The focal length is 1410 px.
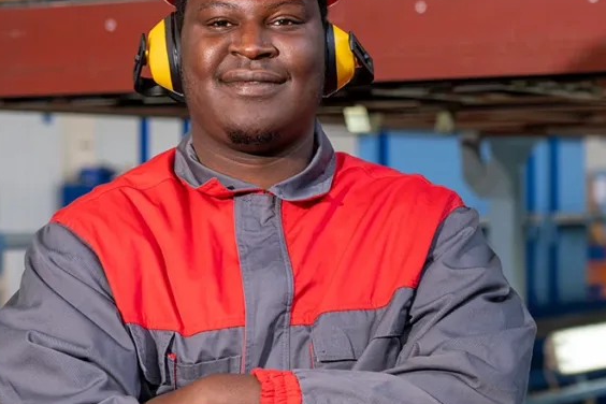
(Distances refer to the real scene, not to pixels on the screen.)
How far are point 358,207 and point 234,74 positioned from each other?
26 centimetres

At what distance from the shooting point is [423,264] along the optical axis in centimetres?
196

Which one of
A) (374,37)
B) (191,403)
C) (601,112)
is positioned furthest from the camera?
(601,112)

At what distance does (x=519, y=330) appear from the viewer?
191cm

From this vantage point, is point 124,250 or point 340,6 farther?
point 340,6

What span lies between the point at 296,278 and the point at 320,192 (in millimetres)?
135

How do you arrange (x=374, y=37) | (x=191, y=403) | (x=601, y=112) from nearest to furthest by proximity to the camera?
(x=191, y=403) → (x=374, y=37) → (x=601, y=112)

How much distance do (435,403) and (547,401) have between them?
15.8 feet

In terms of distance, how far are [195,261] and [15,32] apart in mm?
1472

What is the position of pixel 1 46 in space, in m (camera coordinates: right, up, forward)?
(-0.68, 0.35, 3.25)

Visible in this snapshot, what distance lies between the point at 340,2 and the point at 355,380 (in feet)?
4.25

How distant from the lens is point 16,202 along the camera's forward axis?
12101mm

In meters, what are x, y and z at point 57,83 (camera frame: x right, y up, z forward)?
(-0.55, 0.27, 3.20)

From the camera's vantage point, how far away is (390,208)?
2.00 metres

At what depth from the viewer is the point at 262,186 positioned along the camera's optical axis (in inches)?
79.5

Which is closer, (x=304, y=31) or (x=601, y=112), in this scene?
(x=304, y=31)

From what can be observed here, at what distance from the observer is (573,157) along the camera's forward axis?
39.1ft

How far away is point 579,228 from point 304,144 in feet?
25.4

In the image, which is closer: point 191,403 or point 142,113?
point 191,403

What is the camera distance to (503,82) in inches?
118

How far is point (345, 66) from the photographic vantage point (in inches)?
79.7

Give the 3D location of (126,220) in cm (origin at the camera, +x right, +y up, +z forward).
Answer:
(-24, -3, 194)

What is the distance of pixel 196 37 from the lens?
1.97m
